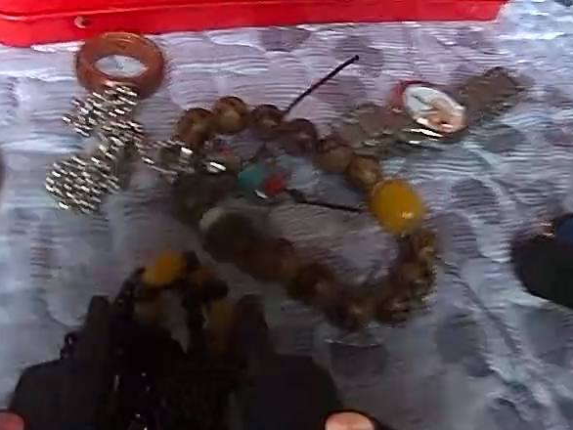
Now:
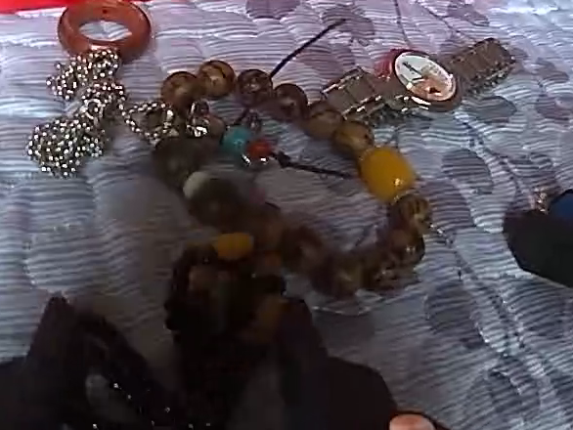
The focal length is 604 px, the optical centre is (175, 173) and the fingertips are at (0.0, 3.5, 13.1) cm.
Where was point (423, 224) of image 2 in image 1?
[433, 256]
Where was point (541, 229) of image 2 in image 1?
[546, 254]
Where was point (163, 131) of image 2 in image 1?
[180, 168]
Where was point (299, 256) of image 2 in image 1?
[313, 291]
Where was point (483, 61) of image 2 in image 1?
[491, 90]
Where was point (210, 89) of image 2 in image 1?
[225, 125]
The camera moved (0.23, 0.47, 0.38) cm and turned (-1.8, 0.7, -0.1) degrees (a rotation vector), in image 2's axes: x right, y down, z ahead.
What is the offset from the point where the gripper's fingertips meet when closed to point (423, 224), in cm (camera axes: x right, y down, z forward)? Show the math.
Match in image 1: (433, 256)
Lens distortion: too large to triangulate
Depth ≈ 15.3 cm
Right of the camera ≈ 6.7 cm
Down from the camera ≈ 1.4 cm
Offset = (right, down, depth) - fingertips = (6.7, 1.4, 15.3) - (0.0, 3.5, 13.1) = (6.7, -2.1, 2.2) cm
Between the fingers? no
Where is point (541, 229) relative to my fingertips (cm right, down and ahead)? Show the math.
Match in image 1: (546, 254)
Lens distortion: too large to triangulate
Depth ≈ 15.0 cm
Right of the camera ≈ 10.5 cm
Down from the camera ≈ 1.6 cm
Offset = (right, down, depth) - fingertips = (10.5, 1.6, 15.0) - (0.0, 3.5, 13.1) = (10.5, -1.9, 1.9) cm
Between the fingers? no
